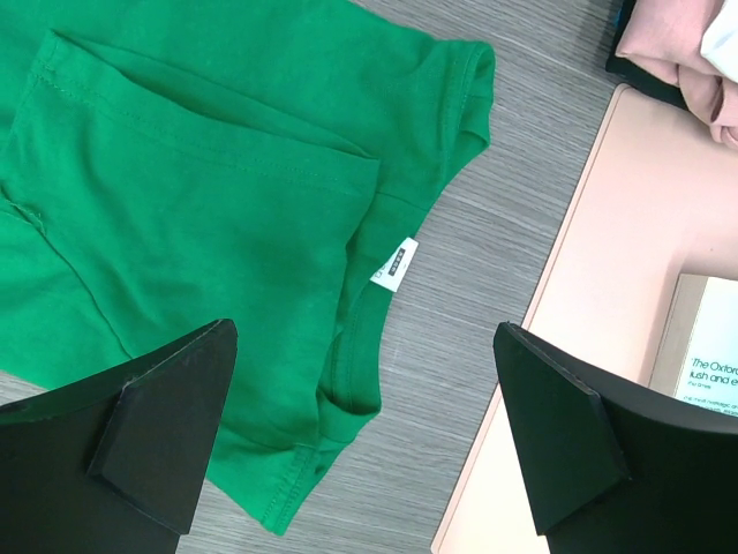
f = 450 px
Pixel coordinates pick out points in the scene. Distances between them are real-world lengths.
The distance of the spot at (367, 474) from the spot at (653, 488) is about 22.5 cm.
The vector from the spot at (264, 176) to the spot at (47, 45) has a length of 11.1 cm.
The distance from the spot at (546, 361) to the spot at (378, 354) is 15.3 cm.
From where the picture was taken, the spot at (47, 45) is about 20.4 cm away.
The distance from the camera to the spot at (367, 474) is 26.9 cm.
